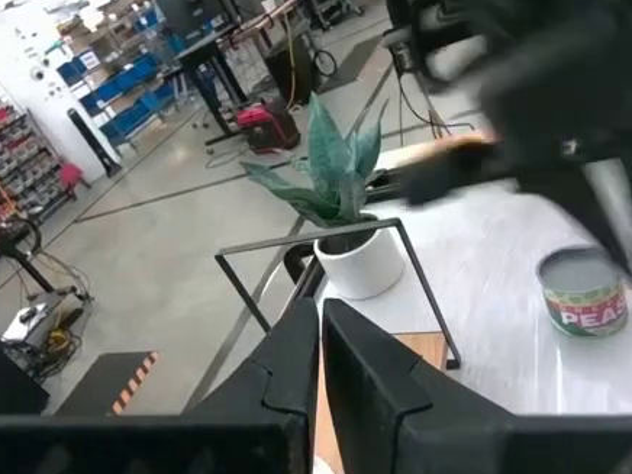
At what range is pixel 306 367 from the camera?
0.071 m

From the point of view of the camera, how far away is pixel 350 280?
59.6 cm

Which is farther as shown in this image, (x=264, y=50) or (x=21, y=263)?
(x=264, y=50)

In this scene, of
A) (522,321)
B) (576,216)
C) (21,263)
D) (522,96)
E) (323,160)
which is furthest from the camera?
(21,263)

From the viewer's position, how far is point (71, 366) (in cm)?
266.5

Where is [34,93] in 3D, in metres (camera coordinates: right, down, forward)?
(-3.239, -1.651, 5.098)

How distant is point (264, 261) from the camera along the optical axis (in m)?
2.650

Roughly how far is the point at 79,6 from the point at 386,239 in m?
6.233

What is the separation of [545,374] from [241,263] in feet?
7.923

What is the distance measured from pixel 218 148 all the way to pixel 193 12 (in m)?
1.368

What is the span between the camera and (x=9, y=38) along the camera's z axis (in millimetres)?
4888

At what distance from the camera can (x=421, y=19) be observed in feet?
3.456

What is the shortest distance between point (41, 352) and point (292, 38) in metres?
3.459

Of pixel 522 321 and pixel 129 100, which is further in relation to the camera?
pixel 129 100

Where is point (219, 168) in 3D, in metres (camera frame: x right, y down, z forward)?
(-0.920, -0.646, 4.390)

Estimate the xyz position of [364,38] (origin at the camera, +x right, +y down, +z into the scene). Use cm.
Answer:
(52.4, -219.6, 523.2)

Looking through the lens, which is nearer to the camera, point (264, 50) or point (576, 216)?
point (576, 216)

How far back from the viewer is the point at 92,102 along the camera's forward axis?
5582mm

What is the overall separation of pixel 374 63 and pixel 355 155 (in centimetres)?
421.3

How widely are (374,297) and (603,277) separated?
259 millimetres

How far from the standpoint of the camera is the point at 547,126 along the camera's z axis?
0.629ft

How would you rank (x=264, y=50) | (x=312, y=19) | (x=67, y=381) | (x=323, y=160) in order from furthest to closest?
(x=312, y=19) > (x=264, y=50) > (x=67, y=381) > (x=323, y=160)

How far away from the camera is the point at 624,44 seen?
17.1 cm
